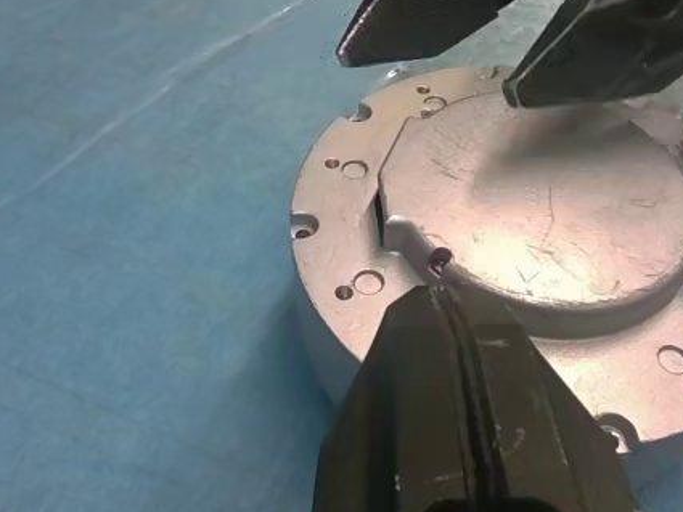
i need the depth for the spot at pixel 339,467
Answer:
0.07 m
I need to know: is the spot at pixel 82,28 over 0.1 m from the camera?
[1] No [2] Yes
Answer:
2
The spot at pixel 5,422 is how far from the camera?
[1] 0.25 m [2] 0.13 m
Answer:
2
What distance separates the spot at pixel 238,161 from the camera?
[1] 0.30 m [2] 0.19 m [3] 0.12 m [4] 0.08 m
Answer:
2
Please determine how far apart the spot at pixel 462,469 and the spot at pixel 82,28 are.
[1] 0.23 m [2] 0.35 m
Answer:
1
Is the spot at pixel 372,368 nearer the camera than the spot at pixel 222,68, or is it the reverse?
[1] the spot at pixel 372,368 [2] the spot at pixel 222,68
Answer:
1
